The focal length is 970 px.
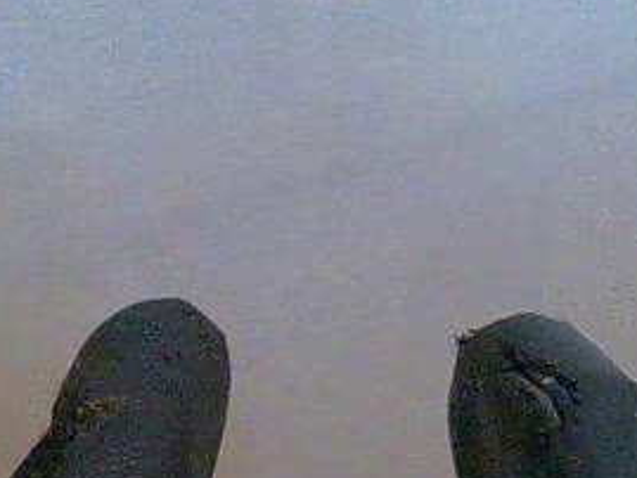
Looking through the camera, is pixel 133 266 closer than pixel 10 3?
No

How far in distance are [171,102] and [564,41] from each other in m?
0.11

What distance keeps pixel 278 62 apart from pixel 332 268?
78 millimetres

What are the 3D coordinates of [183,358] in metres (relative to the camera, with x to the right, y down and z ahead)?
(-0.012, 0.011, 0.085)

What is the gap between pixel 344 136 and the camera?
27.8 centimetres

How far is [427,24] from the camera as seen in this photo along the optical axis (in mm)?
263

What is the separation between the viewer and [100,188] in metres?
0.26

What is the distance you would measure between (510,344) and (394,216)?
21.8cm

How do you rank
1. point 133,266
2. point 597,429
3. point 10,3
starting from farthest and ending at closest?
point 133,266 → point 10,3 → point 597,429

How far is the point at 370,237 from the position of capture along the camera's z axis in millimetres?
306

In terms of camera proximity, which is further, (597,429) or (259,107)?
(259,107)

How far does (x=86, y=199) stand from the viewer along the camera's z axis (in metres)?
0.26

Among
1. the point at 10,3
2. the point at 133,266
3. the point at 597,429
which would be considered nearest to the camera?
the point at 597,429

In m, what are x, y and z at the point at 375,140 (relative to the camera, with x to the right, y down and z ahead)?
(0.016, -0.028, 0.282)

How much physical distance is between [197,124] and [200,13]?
0.03 metres

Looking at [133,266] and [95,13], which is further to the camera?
[133,266]

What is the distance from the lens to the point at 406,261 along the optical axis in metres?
0.32

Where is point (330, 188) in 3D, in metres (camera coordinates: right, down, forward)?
(0.003, -0.015, 0.288)

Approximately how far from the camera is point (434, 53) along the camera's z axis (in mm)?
270

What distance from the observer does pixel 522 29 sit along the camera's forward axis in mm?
275

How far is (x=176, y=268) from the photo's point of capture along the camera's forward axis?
289 millimetres

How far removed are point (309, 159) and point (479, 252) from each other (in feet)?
0.26

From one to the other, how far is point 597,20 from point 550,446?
0.23 m
